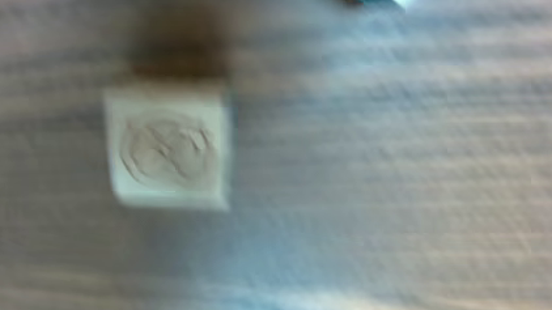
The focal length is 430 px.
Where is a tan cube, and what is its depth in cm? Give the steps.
Location: (168, 118)
Edges: (107, 146), (230, 146)
Size in the image = 230 - 107 = 123 px
Real size ≈ 3.1 cm
Distance from the camera = focal length · real size / size in the image = 430 · 3.1 / 123 = 10.8 cm
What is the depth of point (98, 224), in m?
0.15
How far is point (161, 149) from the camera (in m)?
0.11
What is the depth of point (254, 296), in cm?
16.6
